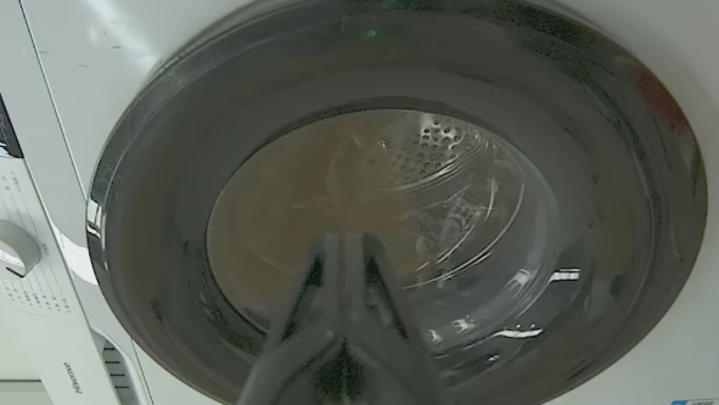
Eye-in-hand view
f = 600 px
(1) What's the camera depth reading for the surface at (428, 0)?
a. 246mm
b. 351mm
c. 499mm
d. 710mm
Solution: b. 351mm
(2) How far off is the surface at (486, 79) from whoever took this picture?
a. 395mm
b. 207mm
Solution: a. 395mm
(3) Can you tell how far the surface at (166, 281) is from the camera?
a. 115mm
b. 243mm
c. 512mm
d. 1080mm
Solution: c. 512mm
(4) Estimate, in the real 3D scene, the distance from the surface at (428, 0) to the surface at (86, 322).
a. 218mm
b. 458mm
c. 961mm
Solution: b. 458mm
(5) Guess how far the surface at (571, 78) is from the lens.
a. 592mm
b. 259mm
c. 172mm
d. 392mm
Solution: d. 392mm
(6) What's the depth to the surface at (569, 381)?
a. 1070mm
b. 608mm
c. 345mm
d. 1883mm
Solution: b. 608mm
